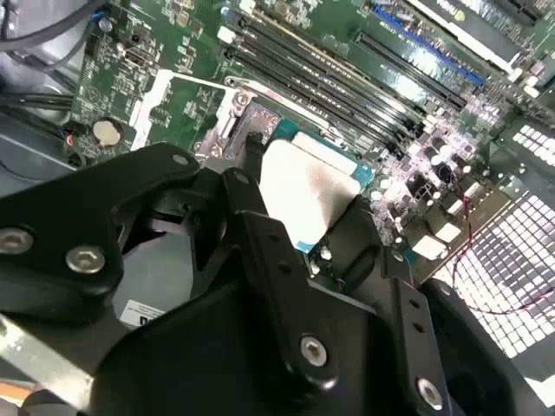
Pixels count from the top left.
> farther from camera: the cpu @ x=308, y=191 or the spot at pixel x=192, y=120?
the spot at pixel x=192, y=120
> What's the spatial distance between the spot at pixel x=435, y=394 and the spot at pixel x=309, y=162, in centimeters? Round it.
9 centimeters
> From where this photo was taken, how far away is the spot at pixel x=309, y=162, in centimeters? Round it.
14 centimeters
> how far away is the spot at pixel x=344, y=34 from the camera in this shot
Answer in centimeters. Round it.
28 centimeters
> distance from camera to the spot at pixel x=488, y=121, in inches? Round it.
12 inches
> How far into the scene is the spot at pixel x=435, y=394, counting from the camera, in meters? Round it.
0.07 meters
